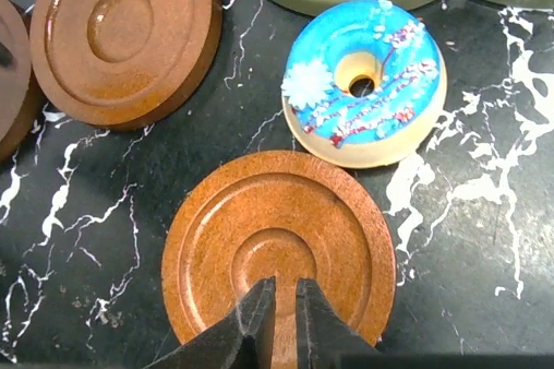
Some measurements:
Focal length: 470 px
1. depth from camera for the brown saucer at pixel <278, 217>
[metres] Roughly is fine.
0.21 m
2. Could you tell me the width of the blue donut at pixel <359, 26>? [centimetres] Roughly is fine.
6 cm
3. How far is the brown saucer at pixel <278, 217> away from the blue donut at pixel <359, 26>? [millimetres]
87 mm
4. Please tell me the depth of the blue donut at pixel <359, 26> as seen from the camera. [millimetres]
188 mm
